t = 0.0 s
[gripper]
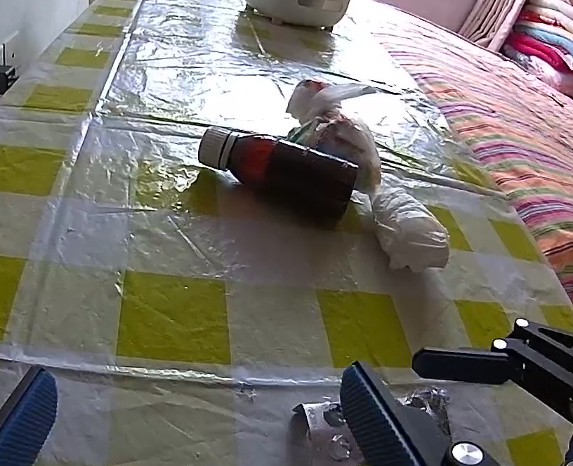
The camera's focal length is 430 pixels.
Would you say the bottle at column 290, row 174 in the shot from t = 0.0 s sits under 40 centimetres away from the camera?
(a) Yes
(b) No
a
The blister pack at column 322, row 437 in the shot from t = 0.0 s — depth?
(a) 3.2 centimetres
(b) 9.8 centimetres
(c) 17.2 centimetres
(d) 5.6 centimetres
c
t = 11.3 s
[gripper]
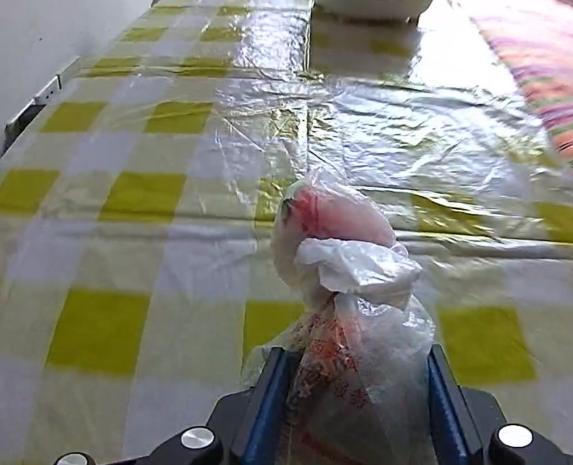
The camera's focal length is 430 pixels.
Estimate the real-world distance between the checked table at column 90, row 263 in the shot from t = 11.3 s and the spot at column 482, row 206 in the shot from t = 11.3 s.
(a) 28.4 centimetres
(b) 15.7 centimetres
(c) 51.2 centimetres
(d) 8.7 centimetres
a
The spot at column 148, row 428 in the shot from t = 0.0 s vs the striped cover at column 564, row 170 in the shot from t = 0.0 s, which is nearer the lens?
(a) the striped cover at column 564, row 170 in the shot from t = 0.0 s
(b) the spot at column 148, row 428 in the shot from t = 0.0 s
b
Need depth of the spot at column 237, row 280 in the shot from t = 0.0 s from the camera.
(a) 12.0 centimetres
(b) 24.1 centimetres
b
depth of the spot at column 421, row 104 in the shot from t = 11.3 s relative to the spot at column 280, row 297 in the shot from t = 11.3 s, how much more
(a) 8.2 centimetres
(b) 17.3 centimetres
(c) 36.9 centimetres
b
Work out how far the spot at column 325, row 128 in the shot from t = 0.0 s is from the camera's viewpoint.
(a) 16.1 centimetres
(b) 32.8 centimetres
b
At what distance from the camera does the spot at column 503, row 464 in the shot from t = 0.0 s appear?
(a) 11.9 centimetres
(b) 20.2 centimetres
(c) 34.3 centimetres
b
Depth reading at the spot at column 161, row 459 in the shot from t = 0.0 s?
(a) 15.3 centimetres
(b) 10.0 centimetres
a
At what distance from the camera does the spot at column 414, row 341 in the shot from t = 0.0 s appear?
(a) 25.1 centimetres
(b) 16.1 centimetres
a
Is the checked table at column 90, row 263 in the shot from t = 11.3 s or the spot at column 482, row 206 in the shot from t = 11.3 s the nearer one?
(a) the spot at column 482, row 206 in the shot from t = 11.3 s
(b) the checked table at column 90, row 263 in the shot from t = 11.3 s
b
